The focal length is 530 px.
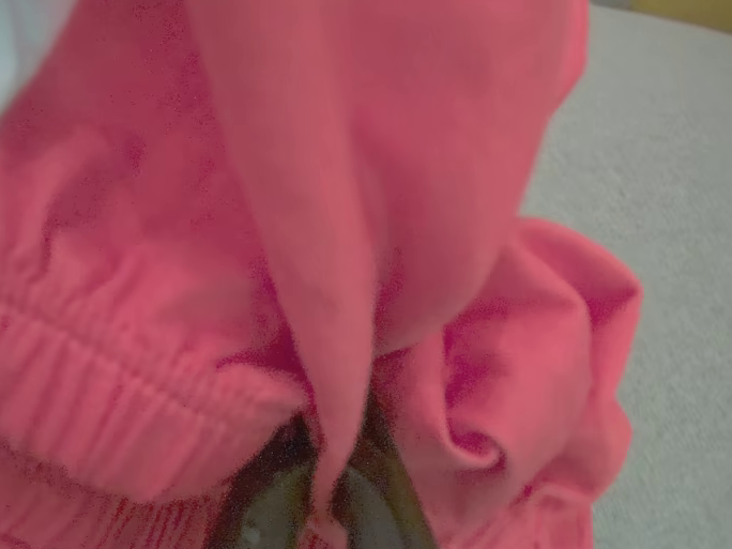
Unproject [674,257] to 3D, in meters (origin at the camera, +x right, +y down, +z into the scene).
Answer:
(0.195, -0.010, 0.357)

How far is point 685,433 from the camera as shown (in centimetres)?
29.0

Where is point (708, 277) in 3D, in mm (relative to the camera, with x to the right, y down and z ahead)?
(219, 2, 362)

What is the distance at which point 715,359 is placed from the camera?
33.0 centimetres

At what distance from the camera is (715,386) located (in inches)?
12.55

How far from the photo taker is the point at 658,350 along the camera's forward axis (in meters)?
0.31

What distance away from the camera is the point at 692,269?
14.15 inches

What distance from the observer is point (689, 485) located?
27.5 cm

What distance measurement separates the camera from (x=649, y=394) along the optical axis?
29.0 cm

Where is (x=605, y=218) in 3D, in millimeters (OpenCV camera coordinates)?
(145, -34, 342)

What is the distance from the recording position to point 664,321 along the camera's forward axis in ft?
1.06

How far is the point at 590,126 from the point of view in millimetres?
390
